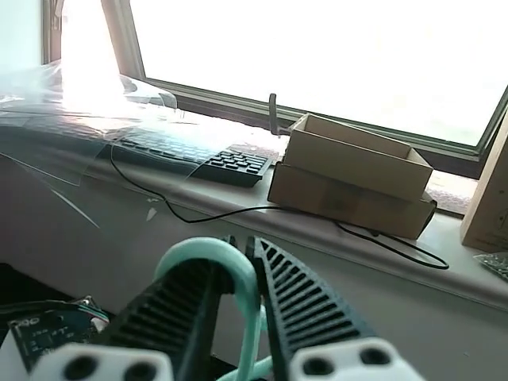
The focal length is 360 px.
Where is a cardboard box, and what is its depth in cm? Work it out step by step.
Location: (367, 160)
Endpoints: (291, 136), (428, 179)
Apparent size = sqrt((428 - 291)**2 + (179 - 136)**2) = 144 px
Actual size ~ 13.3 cm
Distance from the camera = focal length * actual size / apparent size = 360 * 13.3 / 144 = 33.2 cm
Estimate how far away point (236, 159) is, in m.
0.438
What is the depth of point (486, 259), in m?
0.346
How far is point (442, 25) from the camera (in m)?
0.530
